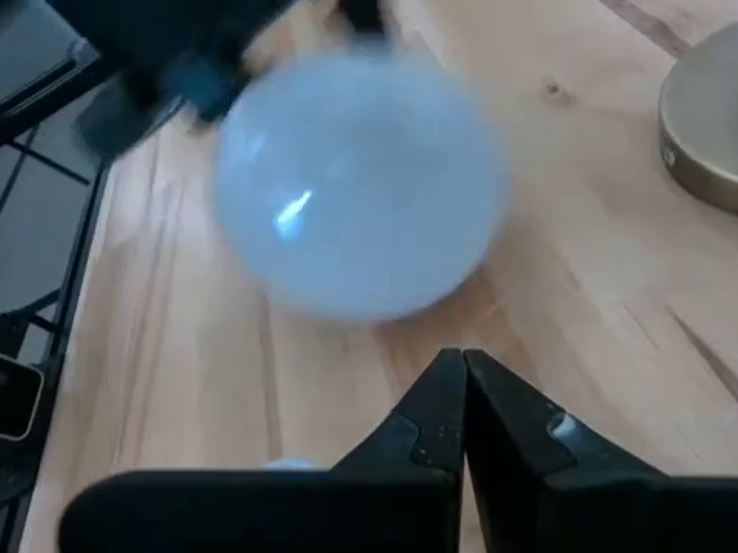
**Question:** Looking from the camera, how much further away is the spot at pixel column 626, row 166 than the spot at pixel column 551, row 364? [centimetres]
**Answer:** by 2.9 centimeters

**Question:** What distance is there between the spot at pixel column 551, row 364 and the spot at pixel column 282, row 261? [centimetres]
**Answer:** About 9.9 centimeters, straight-line.

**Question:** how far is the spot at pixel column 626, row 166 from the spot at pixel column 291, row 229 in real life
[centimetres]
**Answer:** Straight line: 13.6 centimeters.

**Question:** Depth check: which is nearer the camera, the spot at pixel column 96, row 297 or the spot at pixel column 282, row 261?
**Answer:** It's the spot at pixel column 282, row 261.

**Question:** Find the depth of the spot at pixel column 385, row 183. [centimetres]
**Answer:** Roughly 17.0 centimeters.

